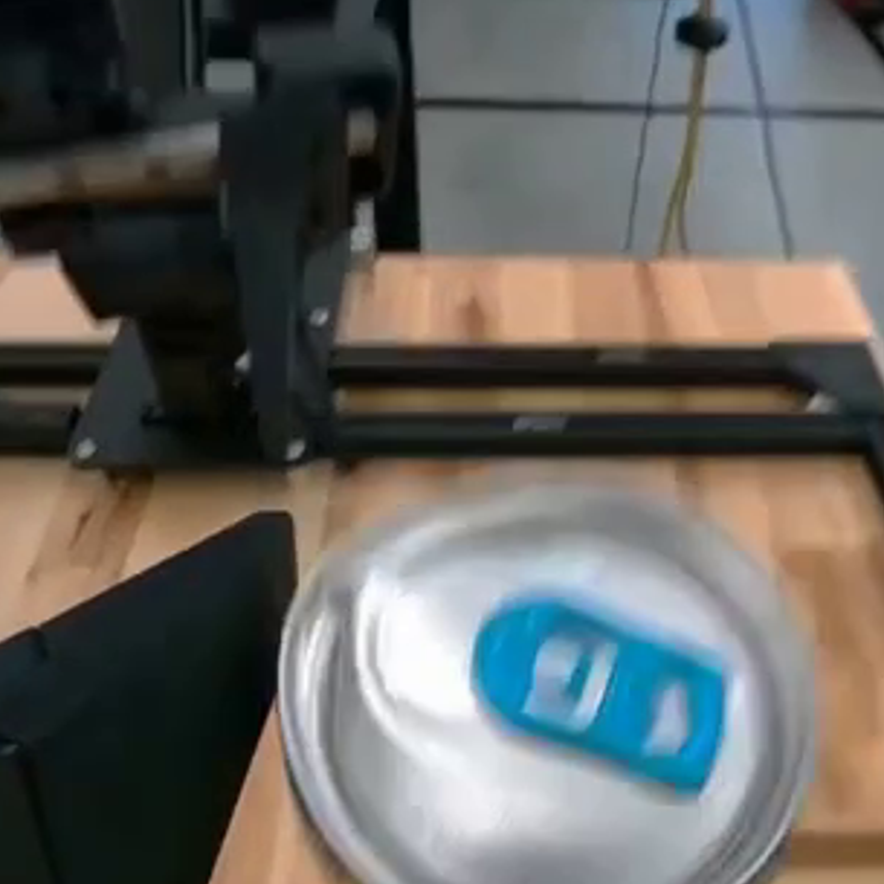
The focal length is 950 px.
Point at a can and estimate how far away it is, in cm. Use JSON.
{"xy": [546, 662], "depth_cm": 9.1}
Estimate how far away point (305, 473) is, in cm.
50.3
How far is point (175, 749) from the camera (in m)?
0.079
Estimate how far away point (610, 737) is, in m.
0.086
